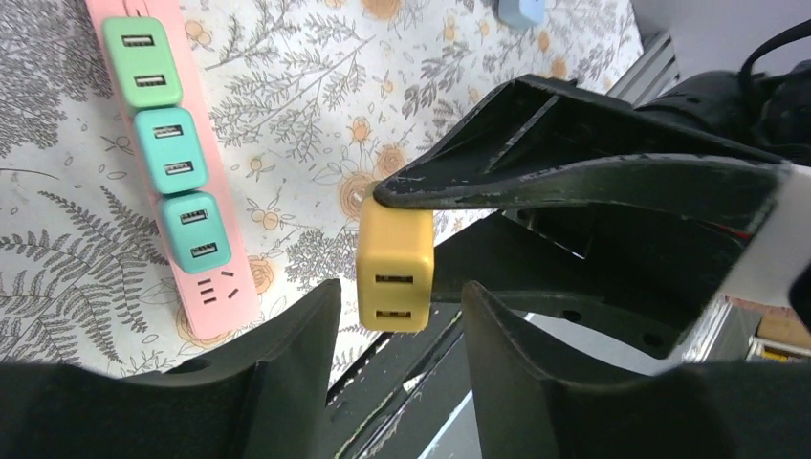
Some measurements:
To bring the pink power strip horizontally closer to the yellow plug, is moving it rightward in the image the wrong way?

no

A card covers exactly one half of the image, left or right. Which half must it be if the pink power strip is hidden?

left

